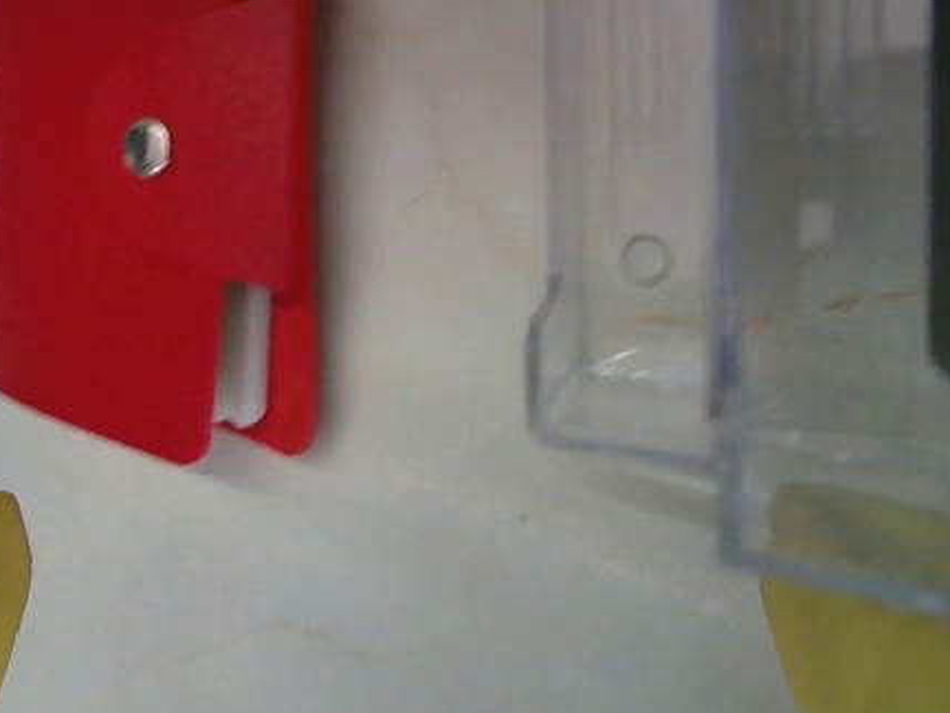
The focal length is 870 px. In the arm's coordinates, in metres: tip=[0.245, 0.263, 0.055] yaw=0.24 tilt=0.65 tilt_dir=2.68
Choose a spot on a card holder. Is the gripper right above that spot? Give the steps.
Card holder: at (159, 130)
Where the gripper would land: (539, 437)
Gap right in the image ≈ -0.060 m
Gap up in the image ≈ 0.047 m
Image right, in the arm's axes = (cos(yaw), sin(yaw)) = (cos(0.24), sin(0.24)) = (0.971, 0.238)
Image up, in the arm's axes = (-sin(yaw), cos(yaw)) = (-0.238, 0.971)
Move = gap right × image right + gap up × image up = -0.060 × (0.971, 0.238) + 0.047 × (-0.238, 0.971) = (-0.069, 0.031) m
Target = tip + move = (0.245, 0.263) + (-0.069, 0.031) = (0.176, 0.294) m
Distance to move = √((-0.069)² + 0.031²) = 0.076 m
Lined up (within 0.02 m)? 0.076 ≥ 0.02, so no
